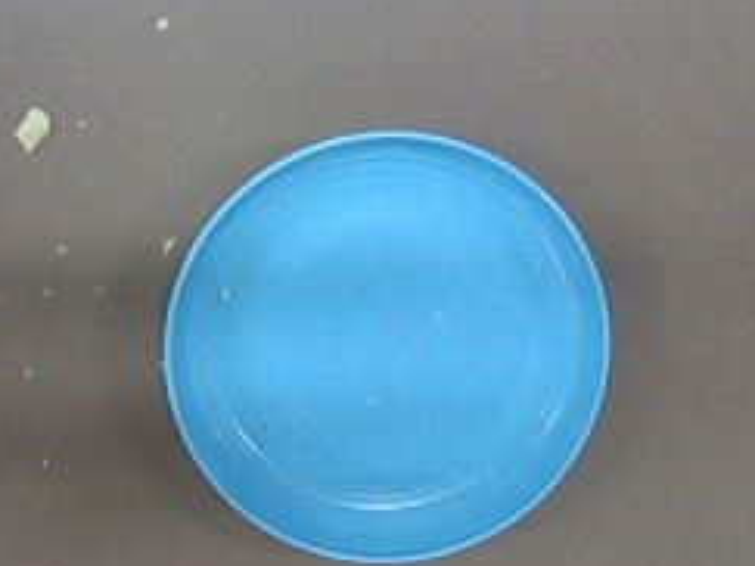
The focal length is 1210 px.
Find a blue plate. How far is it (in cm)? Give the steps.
Position in the image: (386, 340)
Edge pixels: (166, 348), (607, 348)
Apparent size = 607 - 166 = 441 px
Real size ≈ 19.8 cm
Distance = focal length · real size / apparent size = 1210 · 19.8 / 441 = 54.3 cm
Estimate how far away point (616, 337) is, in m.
0.559
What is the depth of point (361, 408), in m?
0.560
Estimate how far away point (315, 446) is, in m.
0.563
